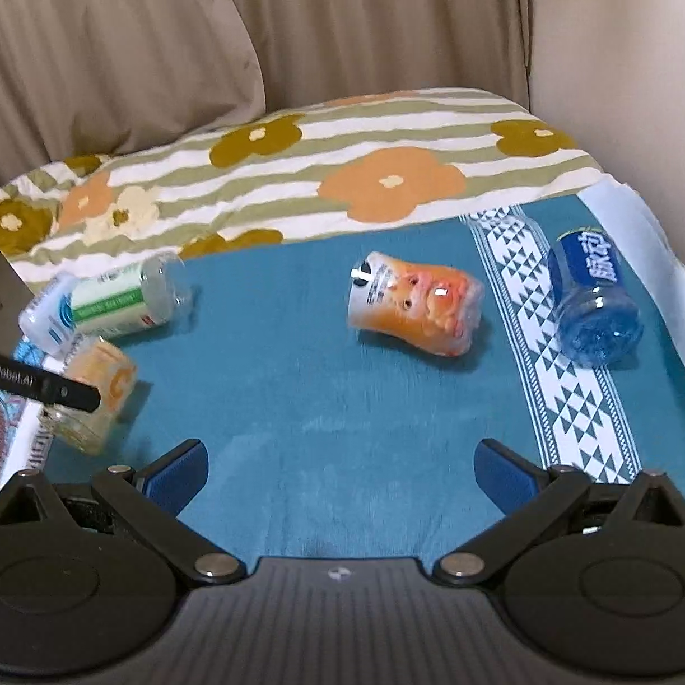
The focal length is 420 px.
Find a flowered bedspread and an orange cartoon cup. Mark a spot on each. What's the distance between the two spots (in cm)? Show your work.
Flowered bedspread: at (388, 160), depth: about 83.6 cm
Orange cartoon cup: at (429, 307), depth: about 25.8 cm
Difference in the image plane: about 38.3 cm
Depth difference = 83.6 - 25.8 = 57.8 cm
Distance = sqrt(difference in the image plane^2 + depth difference^2) = sqrt(38.3^2 + 57.8^2) = 69.3 cm
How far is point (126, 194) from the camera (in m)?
1.016
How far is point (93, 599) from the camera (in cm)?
4.3
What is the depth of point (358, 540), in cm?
22.6
